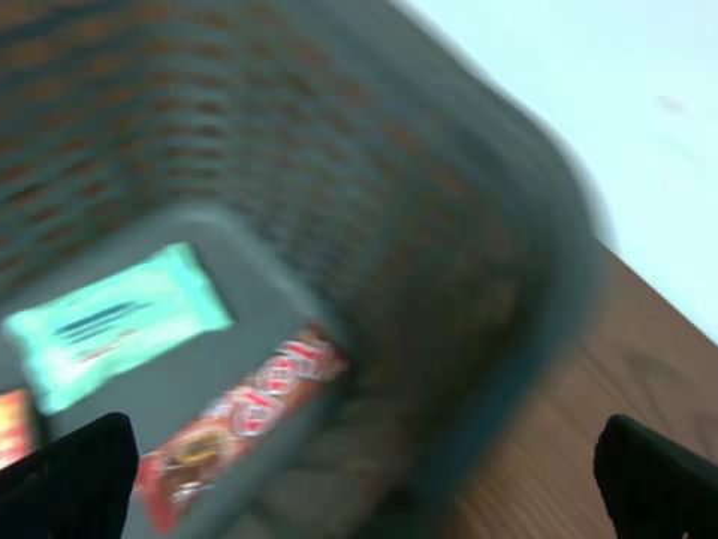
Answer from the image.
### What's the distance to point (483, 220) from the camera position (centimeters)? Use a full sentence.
The range from the camera to point (483, 220) is 23.2 centimetres.

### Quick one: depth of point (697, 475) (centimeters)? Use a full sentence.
Point (697, 475) sits 6.7 centimetres from the camera.

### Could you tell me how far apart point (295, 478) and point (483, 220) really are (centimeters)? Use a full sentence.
The real-world distance between point (295, 478) and point (483, 220) is approximately 22.0 centimetres.

